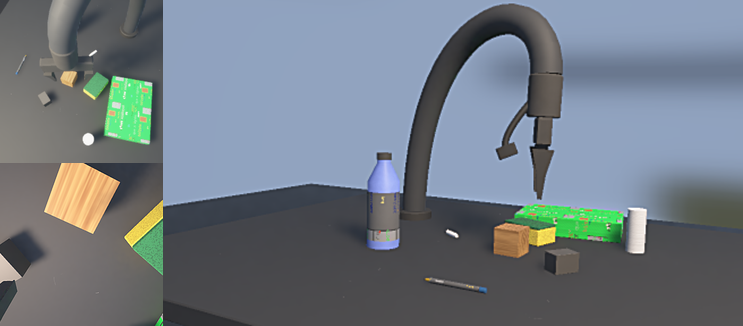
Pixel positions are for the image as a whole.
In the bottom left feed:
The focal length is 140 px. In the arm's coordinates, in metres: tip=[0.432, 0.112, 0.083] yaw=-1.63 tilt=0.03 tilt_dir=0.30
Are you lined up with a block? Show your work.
Block: at (80, 195)
Spot straight below the gripper: (90, 231)
Gap right in the image ≈ -0.011 m
Gap up in the image ≈ 0.047 m
Image right, in the arm's axes = (cos(yaw), sin(yaw)) = (cos(-1.63), sin(-1.63)) = (-0.059, -0.998)
Image up, in the arm's axes = (-sin(yaw), cos(yaw)) = (0.998, -0.059)
Move = gap right · image right + gap up · image up = -0.011 · (-0.059, -0.998) + 0.047 · (0.998, -0.059) = (0.048, 0.008) m
Target = tip + move = (0.432, 0.112) + (0.048, 0.008) = (0.480, 0.120) m
Length of the move = √(0.048² + 0.008²) = 0.049 m
Lined up (within 0.02 m)? 0.049 ≥ 0.02, so no
